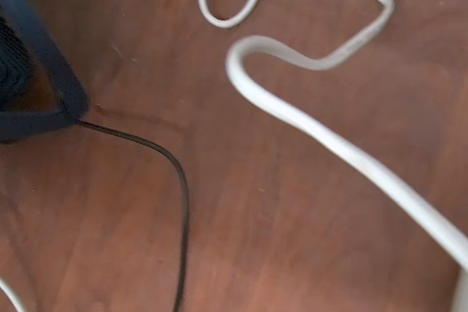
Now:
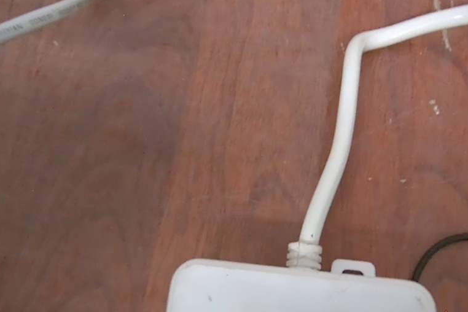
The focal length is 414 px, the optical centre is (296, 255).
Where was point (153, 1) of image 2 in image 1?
[430, 22]
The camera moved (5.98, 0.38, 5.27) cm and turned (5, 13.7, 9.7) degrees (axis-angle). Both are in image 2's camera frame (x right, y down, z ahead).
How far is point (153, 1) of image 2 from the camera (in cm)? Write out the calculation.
In image 1: (430, 22)
Lens distortion: small, but non-square pixels can throw off triangulation
Depth by eye: about 17.8 cm
